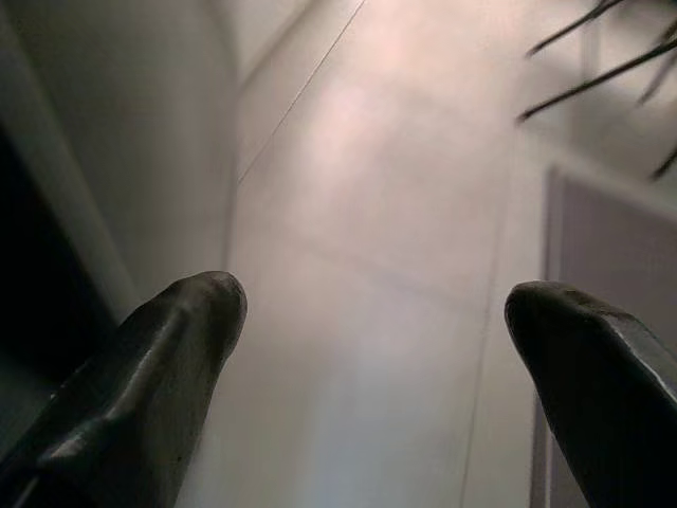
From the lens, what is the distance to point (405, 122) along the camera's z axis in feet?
2.943

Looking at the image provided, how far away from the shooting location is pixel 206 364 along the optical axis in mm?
78

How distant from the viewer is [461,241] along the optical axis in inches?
32.88

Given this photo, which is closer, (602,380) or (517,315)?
(602,380)

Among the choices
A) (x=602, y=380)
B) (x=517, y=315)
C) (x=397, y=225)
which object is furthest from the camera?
(x=397, y=225)

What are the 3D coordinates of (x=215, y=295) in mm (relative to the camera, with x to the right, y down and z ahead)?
(-25, 9, 85)

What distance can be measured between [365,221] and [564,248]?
1.346 ft

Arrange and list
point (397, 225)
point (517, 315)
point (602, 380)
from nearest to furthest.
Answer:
1. point (602, 380)
2. point (517, 315)
3. point (397, 225)

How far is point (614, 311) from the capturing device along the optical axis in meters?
0.075

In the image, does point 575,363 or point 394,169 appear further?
point 394,169

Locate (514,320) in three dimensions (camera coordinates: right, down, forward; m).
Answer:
(0.041, 0.016, 0.099)

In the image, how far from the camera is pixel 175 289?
8.2 centimetres

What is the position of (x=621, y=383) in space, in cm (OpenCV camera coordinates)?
(4.3, 2.0, 6.5)

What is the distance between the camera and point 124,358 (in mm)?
62

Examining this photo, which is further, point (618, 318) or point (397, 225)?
point (397, 225)

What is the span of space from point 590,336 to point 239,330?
0.078m

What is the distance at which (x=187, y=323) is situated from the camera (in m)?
0.072

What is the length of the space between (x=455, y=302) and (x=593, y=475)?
758 mm

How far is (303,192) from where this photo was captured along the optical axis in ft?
2.657

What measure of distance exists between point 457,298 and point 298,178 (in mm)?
376

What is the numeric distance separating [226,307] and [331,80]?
87.5 cm

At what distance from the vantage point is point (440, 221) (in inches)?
33.11

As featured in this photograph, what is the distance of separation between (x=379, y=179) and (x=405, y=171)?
0.193ft
